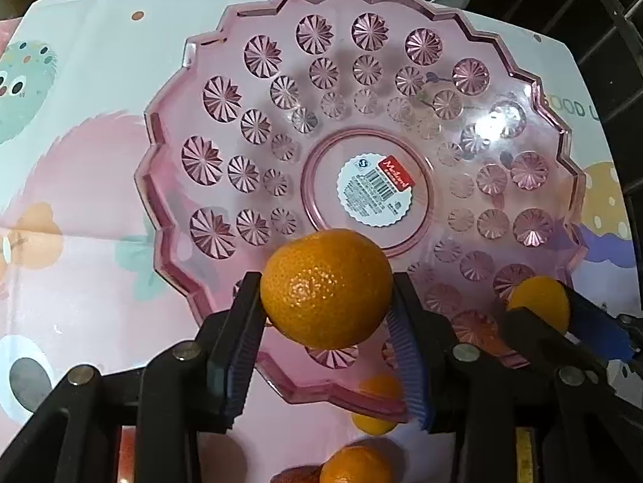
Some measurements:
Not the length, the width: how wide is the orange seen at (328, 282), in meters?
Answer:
To fit around the orange seen at (328, 282), the fingers should spread 0.038 m.
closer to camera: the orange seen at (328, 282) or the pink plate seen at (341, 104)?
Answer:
Of the two, the orange seen at (328, 282) and the pink plate seen at (341, 104), the one nearest the camera is the orange.
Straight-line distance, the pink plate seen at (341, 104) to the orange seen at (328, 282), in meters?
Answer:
The 3D distance between the pink plate seen at (341, 104) and the orange seen at (328, 282) comes to 0.196 m.
